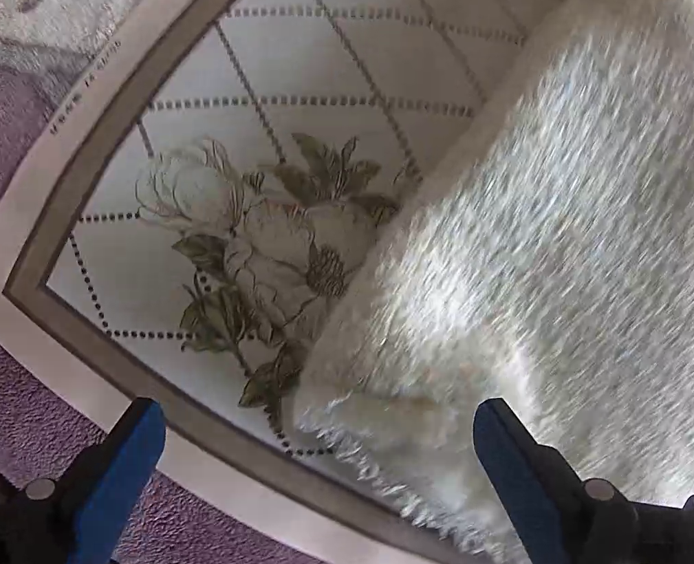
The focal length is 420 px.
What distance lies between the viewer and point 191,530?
134 mm

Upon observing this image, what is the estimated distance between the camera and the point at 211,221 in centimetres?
14.1

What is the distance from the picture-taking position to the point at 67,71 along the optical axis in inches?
5.19

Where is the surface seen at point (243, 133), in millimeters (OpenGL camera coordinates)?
(-37, 54, -142)

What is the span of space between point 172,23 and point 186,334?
0.125m

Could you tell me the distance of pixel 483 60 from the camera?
0.159m

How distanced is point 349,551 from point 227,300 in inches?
4.25

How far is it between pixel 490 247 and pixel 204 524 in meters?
0.141

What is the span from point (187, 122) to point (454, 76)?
10.8cm

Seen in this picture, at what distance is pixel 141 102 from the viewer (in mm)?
136

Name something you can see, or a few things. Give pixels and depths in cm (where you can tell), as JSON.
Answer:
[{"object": "fluffy white garment", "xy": [575, 230]}, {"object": "bed cover", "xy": [286, 44], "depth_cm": 14.4}]

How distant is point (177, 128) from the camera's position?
138 mm

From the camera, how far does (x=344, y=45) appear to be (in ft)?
0.484

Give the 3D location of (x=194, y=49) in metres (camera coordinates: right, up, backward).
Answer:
(-0.058, 0.092, -0.139)

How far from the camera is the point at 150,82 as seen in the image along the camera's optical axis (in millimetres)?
136
